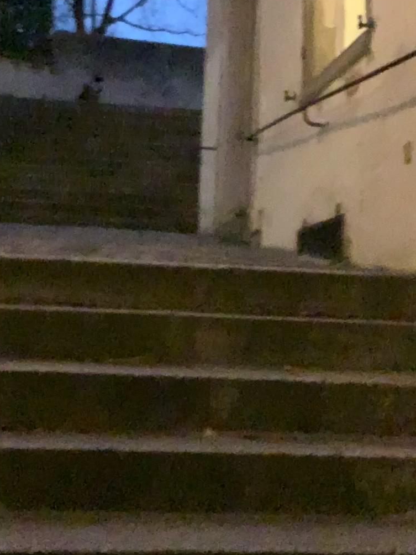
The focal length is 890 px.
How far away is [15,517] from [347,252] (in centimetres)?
262

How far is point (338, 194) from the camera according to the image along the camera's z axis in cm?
453

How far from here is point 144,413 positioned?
2.43m

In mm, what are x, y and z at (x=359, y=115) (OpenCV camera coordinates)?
(727, -776, 4255)

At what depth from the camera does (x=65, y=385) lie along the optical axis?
2512mm

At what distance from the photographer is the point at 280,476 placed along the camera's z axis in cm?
226

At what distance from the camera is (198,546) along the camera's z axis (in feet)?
6.27

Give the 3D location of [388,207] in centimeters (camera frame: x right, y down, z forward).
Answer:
(77, -30, 380)

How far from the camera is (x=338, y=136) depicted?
4.56 metres

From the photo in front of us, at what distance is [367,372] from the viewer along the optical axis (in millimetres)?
2651

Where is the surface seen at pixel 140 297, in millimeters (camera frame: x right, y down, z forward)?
(-232, 70, 3038)

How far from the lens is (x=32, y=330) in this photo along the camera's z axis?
2764 mm

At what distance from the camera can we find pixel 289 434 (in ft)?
7.83
